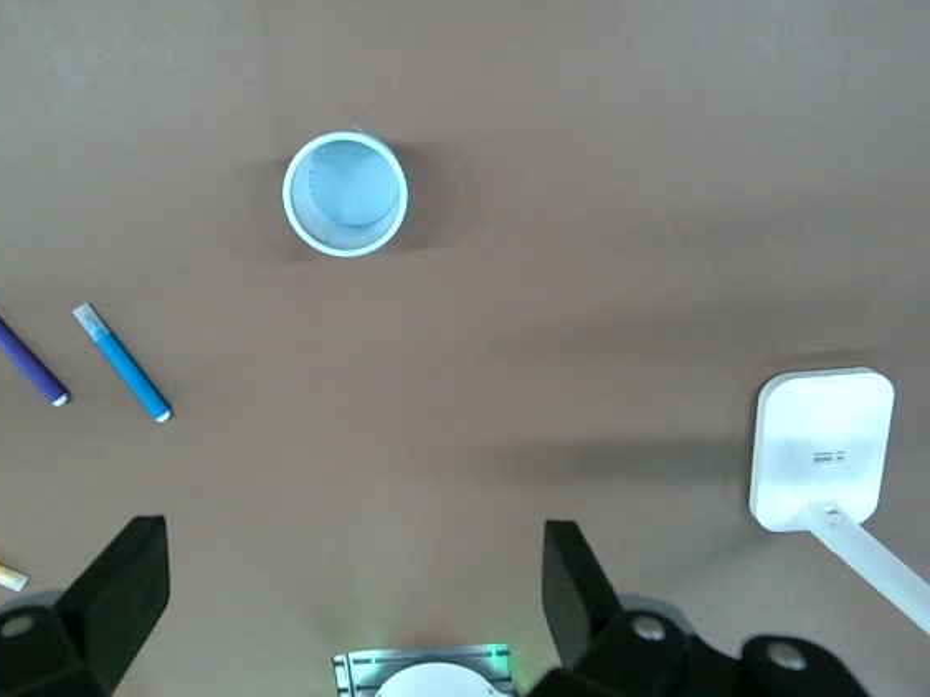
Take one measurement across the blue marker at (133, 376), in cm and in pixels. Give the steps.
Real span ≈ 13.3 cm
Opposite edges: (79, 306), (166, 418)
Span in pixels = √((166 − 79)² + (418 − 306)²) = 142 px
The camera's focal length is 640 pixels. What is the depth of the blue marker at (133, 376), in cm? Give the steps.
Depth = focal length × real span ÷ span in pixels = 640 × 13.3 ÷ 142 = 59.9 cm
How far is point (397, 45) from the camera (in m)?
0.52
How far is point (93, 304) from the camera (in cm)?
59.2
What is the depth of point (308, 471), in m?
0.64
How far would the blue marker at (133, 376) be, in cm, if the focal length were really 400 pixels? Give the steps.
Depth = focal length × real span ÷ span in pixels = 400 × 13.3 ÷ 142 = 37.5 cm
